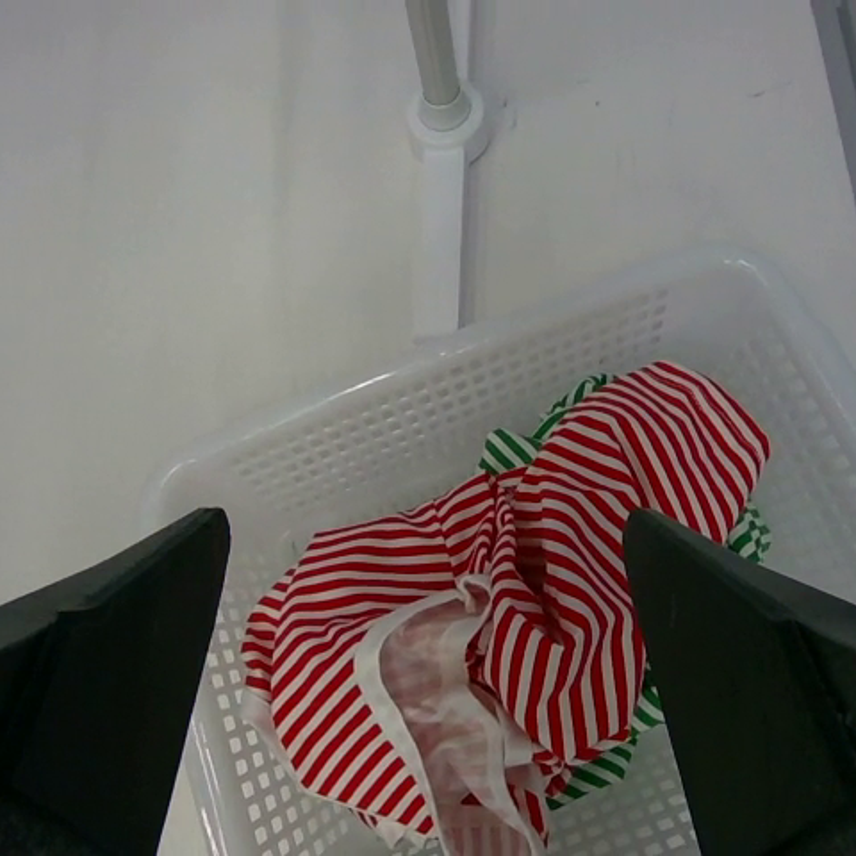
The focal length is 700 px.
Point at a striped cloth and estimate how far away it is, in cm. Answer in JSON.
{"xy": [498, 578], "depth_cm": 29.1}
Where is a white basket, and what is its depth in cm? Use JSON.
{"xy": [359, 453], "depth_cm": 39.5}
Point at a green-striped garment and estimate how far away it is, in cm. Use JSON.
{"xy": [509, 450], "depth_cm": 38.7}
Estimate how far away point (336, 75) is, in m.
0.527
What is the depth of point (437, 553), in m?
0.342
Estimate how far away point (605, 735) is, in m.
0.280
